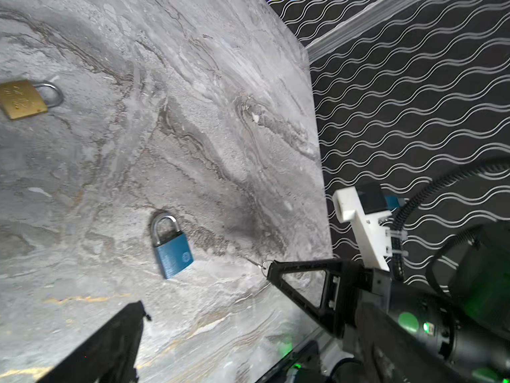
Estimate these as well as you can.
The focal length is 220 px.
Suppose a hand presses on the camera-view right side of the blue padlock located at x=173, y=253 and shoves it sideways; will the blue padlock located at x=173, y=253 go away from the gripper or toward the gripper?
Away from the gripper.
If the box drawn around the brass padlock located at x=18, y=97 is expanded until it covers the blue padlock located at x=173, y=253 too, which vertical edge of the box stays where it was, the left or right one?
Left.
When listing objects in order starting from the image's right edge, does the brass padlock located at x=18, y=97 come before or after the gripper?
After.
